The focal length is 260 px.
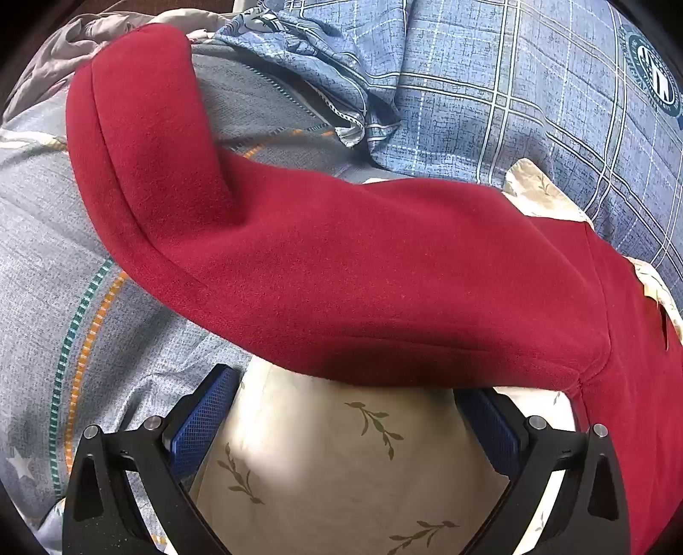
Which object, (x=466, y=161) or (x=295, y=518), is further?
(x=466, y=161)

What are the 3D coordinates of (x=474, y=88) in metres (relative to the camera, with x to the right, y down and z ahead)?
(0.106, -0.163, 0.149)

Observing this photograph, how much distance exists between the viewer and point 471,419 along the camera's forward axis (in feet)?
0.28

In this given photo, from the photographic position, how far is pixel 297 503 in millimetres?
70

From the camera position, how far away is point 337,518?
68mm

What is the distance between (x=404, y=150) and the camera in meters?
0.20

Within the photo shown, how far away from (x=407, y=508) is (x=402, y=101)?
254mm

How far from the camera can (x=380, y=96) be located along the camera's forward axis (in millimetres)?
160

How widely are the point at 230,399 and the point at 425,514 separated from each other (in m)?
0.09

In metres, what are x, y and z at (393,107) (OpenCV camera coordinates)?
(0.039, -0.142, 0.169)

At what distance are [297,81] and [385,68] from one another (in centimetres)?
7.0

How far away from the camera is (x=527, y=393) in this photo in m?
0.09

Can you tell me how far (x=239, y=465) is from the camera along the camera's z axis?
0.249ft

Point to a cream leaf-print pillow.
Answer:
(324, 460)

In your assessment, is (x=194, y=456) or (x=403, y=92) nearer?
(x=194, y=456)

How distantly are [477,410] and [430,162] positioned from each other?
196 mm

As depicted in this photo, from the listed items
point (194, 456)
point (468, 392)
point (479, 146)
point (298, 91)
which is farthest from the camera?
point (479, 146)

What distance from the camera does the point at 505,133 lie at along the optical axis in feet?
0.55
